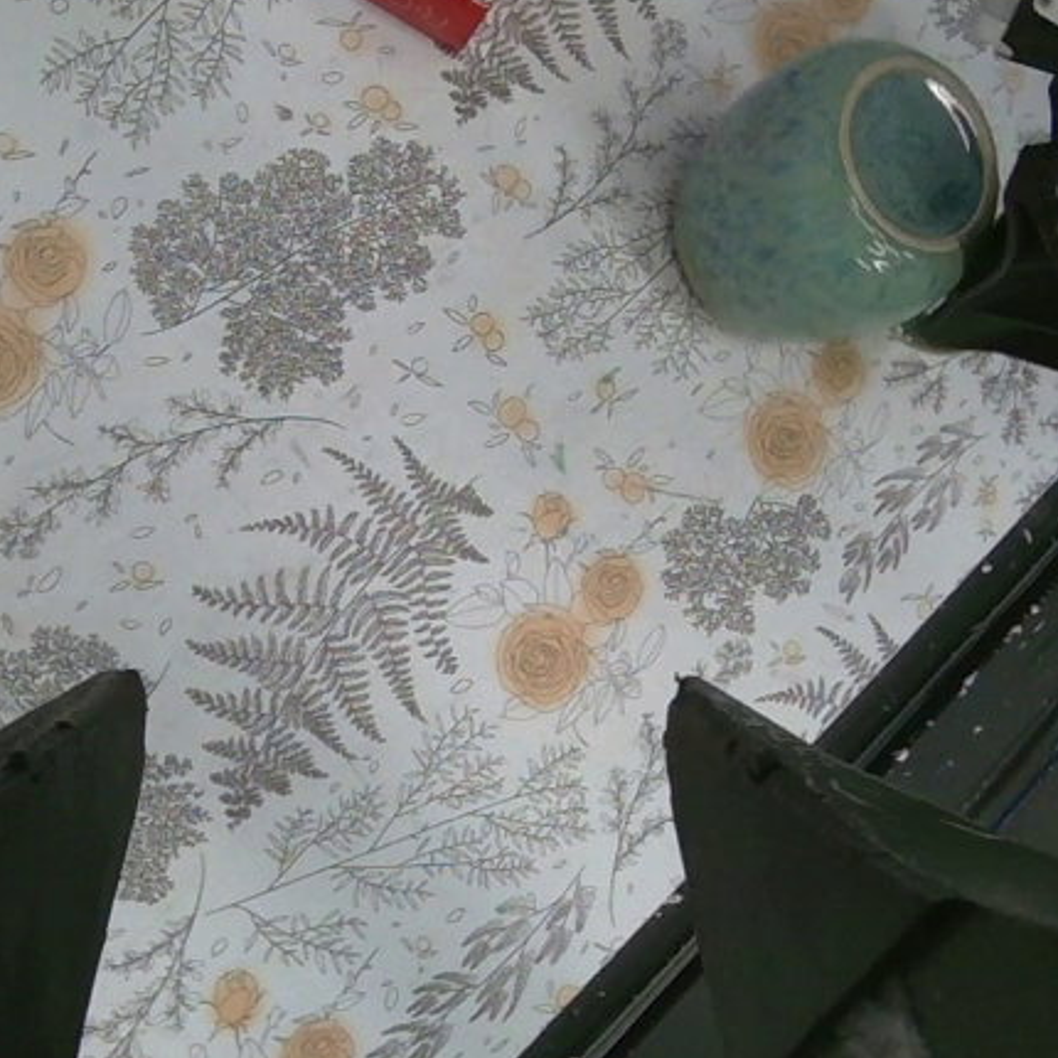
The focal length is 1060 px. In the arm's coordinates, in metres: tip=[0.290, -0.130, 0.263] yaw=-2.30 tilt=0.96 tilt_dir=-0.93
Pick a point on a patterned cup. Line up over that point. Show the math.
Patterned cup: at (840, 178)
Where the gripper would land: (221, 653)
Offset right in the image ≈ 0.205 m
Offset up in the image ≈ 0.167 m
Image right, in the arm's axes = (cos(yaw), sin(yaw)) = (cos(-2.30), sin(-2.30)) = (-0.666, -0.746)
Image up, in the arm's axes = (-sin(yaw), cos(yaw)) = (0.746, -0.666)
Move = offset right * image right + offset up * image up = 0.205 * (-0.666, -0.746) + 0.167 * (0.746, -0.666) = (-0.012, -0.264) m
Target = tip + move = (0.290, -0.130) + (-0.012, -0.264) = (0.278, -0.394) m
Distance to move = sqrt((-0.012)^2 + (-0.264)^2) = 0.264 m
Lined up before the move (within 0.02 m)? 0.264 >= 0.02, so no
